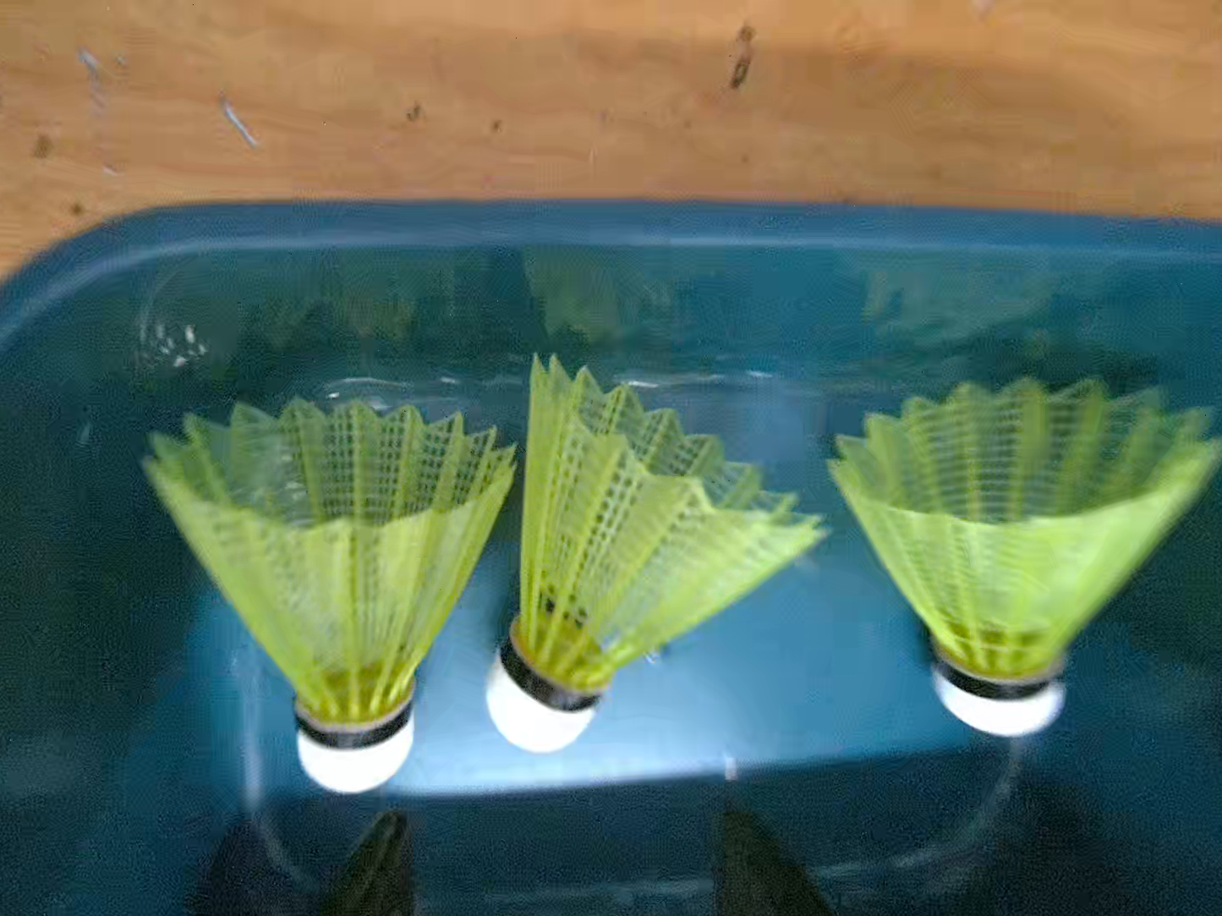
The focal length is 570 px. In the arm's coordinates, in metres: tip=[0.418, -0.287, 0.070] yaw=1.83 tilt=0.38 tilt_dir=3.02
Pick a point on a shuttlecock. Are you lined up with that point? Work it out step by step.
Shuttlecock: pixel (944, 474)
Spot straight below the gripper: (529, 741)
Error right in the image: about 0.106 m
Error up in the image: about 0.053 m
Image right, in the arm's axes = (cos(yaw), sin(yaw)) = (cos(1.83), sin(1.83)) = (-0.256, 0.967)
Image up, in the arm's axes = (-sin(yaw), cos(yaw)) = (-0.967, -0.256)
Move = error right * image right + error up * image up = 0.106 * (-0.256, 0.967) + 0.053 * (-0.967, -0.256) = (-0.078, 0.089) m
New position = tip + move = (0.418, -0.287) + (-0.078, 0.089) = (0.340, -0.198) m
Length of the move = sqrt((-0.078)^2 + 0.089^2) = 0.118 m
Lined up (within 0.02 m)? 0.118 >= 0.02, so no
